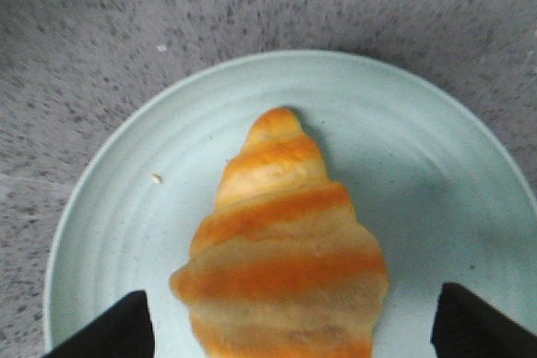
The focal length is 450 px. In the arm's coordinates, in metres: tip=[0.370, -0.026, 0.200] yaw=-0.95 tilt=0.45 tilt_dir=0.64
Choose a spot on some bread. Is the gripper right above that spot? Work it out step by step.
Bread: pixel (281, 281)
Where the gripper would land: (301, 299)
Offset right in the image ≈ -0.007 m
Offset up in the image ≈ 0.006 m
Image right, in the arm's axes = (cos(yaw), sin(yaw)) = (cos(-0.95), sin(-0.95)) = (0.582, -0.813)
Image up, in the arm's axes = (-sin(yaw), cos(yaw)) = (0.813, 0.582)
Move = offset right × image right + offset up × image up = -0.007 × (0.582, -0.813) + 0.006 × (0.813, 0.582) = (0.001, 0.009) m
Target = tip + move = (0.370, -0.026) + (0.001, 0.009) = (0.371, -0.017) m
Length of the move = √(0.001² + 0.009²) = 0.009 m
Lined up (within 0.02 m)? 0.009 < 0.02, so yes
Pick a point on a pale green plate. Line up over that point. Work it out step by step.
Pale green plate: pixel (443, 161)
Where the gripper would land: (301, 299)
Offset right in the image ≈ 0.066 m
Offset up in the image ≈ 0.055 m
Image right, in the arm's axes = (cos(yaw), sin(yaw)) = (cos(-0.95), sin(-0.95)) = (0.582, -0.813)
Image up, in the arm's axes = (-sin(yaw), cos(yaw)) = (0.813, 0.582)
Move = offset right × image right + offset up × image up = 0.066 × (0.582, -0.813) + 0.055 × (0.813, 0.582) = (0.083, -0.022) m
Target = tip + move = (0.370, -0.026) + (0.083, -0.022) = (0.453, -0.048) m
Length of the move = √(0.083² + (-0.022)²) = 0.086 m
Lined up to begin with (within 0.02 m)? 0.086 ≥ 0.02, so no
